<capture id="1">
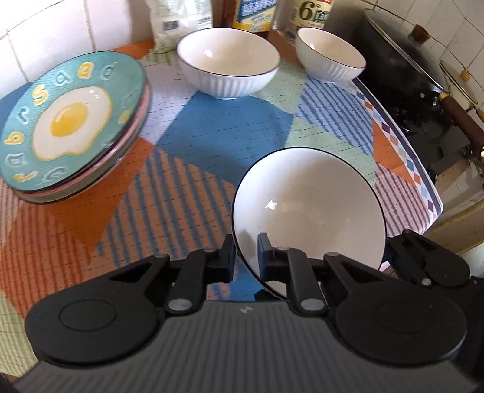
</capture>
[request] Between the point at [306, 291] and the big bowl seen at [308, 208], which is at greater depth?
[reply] The big bowl seen at [308, 208], by depth.
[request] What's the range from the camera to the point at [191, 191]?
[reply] 8.0 inches, roughly.
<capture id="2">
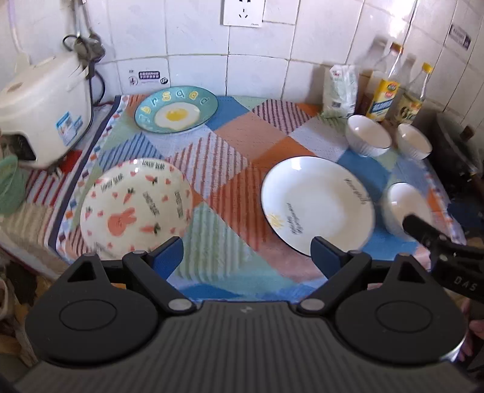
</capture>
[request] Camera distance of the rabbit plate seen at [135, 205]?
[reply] Depth: 13.7 inches.
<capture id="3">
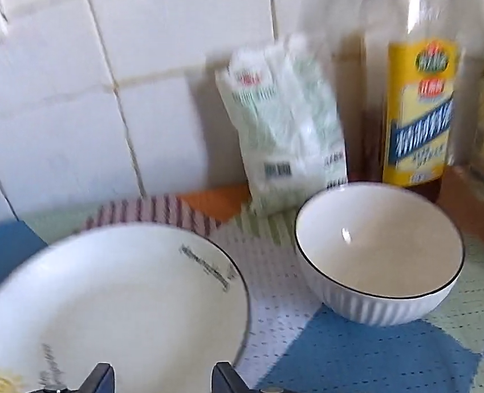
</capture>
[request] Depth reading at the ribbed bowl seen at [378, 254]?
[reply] Close to 12.2 inches.
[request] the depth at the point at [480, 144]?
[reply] Depth: 14.8 inches.
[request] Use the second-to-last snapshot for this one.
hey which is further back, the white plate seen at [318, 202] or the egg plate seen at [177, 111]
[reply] The egg plate sits farther back.
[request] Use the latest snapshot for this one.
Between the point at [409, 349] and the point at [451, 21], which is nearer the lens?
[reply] The point at [409, 349] sits closer.
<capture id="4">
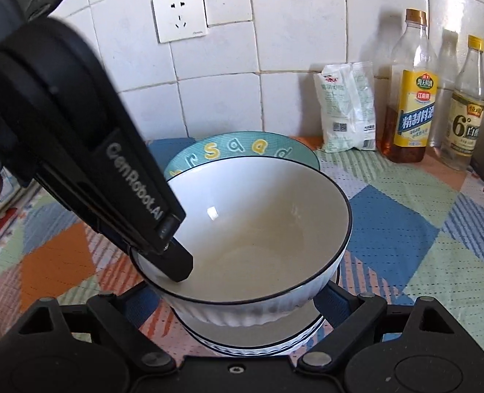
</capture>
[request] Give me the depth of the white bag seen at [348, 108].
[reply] Estimated at 15.4 inches.
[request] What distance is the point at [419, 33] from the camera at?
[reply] Close to 11.5 inches.
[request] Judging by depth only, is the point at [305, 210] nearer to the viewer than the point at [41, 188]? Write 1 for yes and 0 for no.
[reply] 1
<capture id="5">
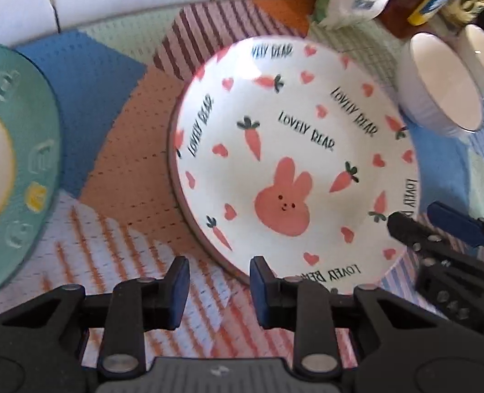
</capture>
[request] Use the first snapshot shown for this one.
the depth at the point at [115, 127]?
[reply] It's about 7.4 inches away.
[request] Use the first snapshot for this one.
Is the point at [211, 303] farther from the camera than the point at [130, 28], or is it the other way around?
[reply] the point at [130, 28]
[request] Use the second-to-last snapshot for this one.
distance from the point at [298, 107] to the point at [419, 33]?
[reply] 10.1 inches
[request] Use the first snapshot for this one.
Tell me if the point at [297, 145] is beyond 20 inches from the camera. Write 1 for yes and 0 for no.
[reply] 0
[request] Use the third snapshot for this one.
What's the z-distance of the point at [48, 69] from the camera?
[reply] The depth is 13.6 inches.
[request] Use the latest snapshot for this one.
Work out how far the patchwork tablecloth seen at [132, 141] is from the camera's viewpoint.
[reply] Close to 9.3 inches.
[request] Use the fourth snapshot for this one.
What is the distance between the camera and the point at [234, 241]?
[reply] 6.2 inches from the camera.
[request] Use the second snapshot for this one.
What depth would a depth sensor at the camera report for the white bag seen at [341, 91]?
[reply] Maybe 19.4 inches.
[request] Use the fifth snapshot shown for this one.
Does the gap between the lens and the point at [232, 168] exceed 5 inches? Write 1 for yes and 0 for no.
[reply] 1
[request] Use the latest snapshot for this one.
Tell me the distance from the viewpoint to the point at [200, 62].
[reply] About 10.6 inches.
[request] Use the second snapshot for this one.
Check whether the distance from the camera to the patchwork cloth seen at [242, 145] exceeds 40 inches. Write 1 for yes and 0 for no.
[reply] 0
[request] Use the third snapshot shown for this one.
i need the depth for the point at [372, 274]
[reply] I'd estimate 12.1 inches.
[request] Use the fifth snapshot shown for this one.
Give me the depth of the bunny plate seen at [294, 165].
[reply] The camera is 10.2 inches from the bunny plate seen at [294, 165].
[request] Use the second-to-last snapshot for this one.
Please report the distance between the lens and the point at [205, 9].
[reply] About 14.7 inches.
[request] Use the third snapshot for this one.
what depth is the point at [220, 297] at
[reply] About 11.4 inches from the camera.
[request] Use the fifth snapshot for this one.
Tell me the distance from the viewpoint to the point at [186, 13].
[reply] 10.8 inches or so.
